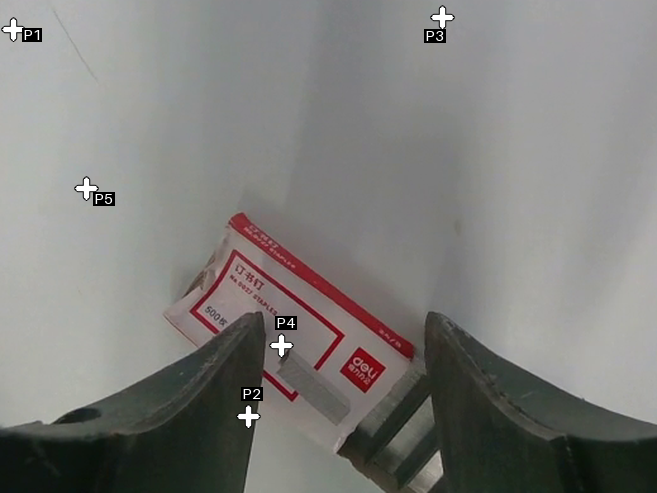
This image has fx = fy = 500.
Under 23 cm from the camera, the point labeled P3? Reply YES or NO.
YES.

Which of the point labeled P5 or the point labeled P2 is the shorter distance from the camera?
The point labeled P2, by the look of it.

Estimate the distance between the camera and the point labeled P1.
Depth: 16.1 cm.

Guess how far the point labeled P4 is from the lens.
Its depth is about 15.1 cm.

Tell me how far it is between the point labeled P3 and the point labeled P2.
My estimate is 12.0 cm.

